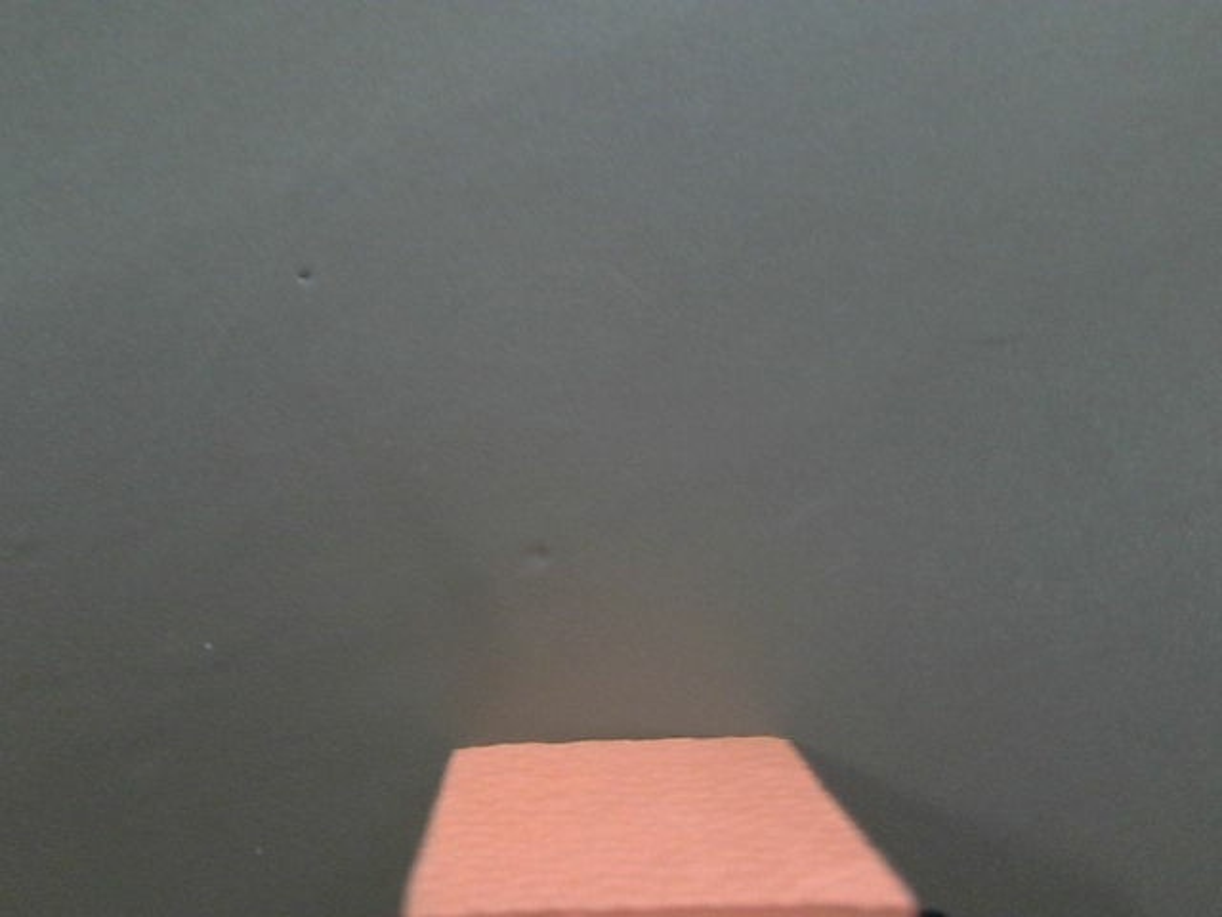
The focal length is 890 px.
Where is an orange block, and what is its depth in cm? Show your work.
Position in the image: (669, 826)
Endpoints: (430, 827), (854, 827)
Size in pixels = 854 − 430 = 424 px
Real size ≈ 5.7 cm
Distance from the camera = focal length × real size / size in pixels = 890 × 5.7 / 424 = 12.0 cm
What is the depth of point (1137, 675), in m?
0.165
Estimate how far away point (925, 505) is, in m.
0.163
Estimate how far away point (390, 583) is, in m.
0.159
